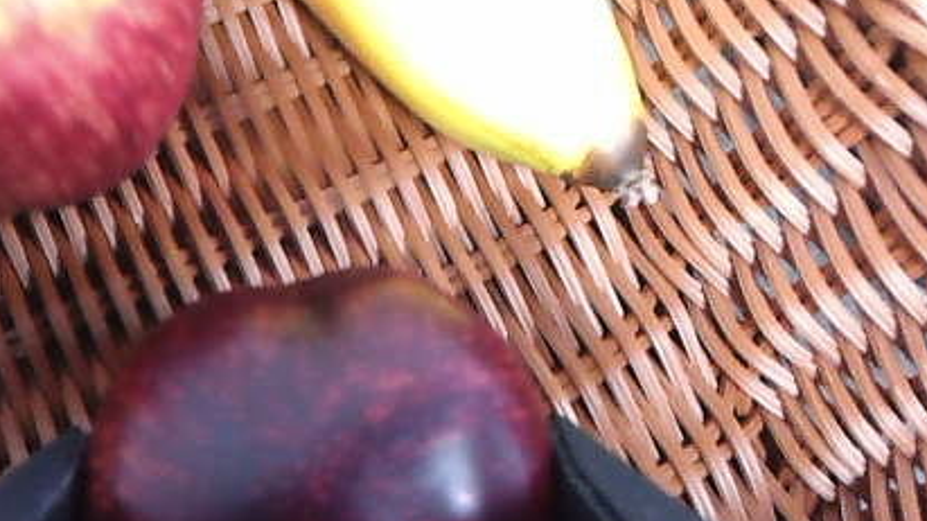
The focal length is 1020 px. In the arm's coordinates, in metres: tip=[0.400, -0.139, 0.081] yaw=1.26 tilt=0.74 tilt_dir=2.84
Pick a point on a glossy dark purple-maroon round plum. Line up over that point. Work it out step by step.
Glossy dark purple-maroon round plum: at (316, 499)
Spot straight below the gripper: (329, 453)
Error right in the image ≈ -0.001 m
Error up in the image ≈ -0.008 m
Image right, in the arm's axes = (cos(yaw), sin(yaw)) = (cos(1.26), sin(1.26)) = (0.306, 0.952)
Image up, in the arm's axes = (-sin(yaw), cos(yaw)) = (-0.952, 0.306)
Move = error right × image right + error up × image up = -0.001 × (0.306, 0.952) + (-0.008) × (-0.952, 0.306) = (0.007, -0.003) m
New position = tip + move = (0.400, -0.139) + (0.007, -0.003) = (0.407, -0.142) m
Length of the move = √(0.007² + (-0.003)²) = 0.008 m
Lined up before the move (within 0.02 m)? 0.008 < 0.02, so yes
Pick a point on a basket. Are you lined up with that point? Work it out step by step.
Basket: at (792, 334)
Spot straight below the gripper: (329, 453)
Error right in the image ≈ 0.073 m
Error up in the image ≈ 0.022 m
Image right, in the arm's axes = (cos(yaw), sin(yaw)) = (cos(1.26), sin(1.26)) = (0.306, 0.952)
Image up, in the arm's axes = (-sin(yaw), cos(yaw)) = (-0.952, 0.306)
Move = error right × image right + error up × image up = 0.073 × (0.306, 0.952) + 0.022 × (-0.952, 0.306) = (0.001, 0.076) m
New position = tip + move = (0.400, -0.139) + (0.001, 0.076) = (0.401, -0.063) m
Length of the move = √(0.001² + 0.076²) = 0.076 m
Lined up (within 0.02 m)? 0.076 ≥ 0.02, so no
